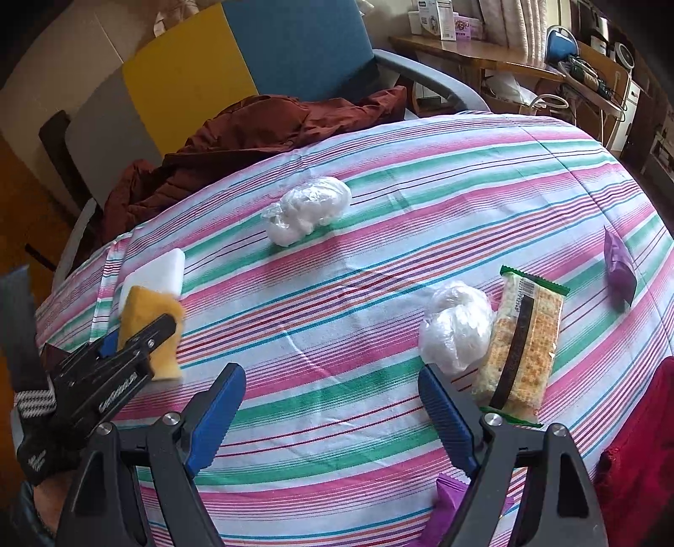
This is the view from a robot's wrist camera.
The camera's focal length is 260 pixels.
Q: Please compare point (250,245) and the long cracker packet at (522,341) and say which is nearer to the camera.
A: The long cracker packet at (522,341) is nearer.
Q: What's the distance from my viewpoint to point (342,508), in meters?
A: The depth is 0.124 m.
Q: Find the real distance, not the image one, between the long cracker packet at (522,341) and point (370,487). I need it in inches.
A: roughly 5.2 in
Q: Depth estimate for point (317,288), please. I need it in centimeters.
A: 20.2 cm, roughly.
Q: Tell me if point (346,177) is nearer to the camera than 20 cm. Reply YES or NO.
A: NO
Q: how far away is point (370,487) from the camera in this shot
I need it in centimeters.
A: About 12.8 cm.
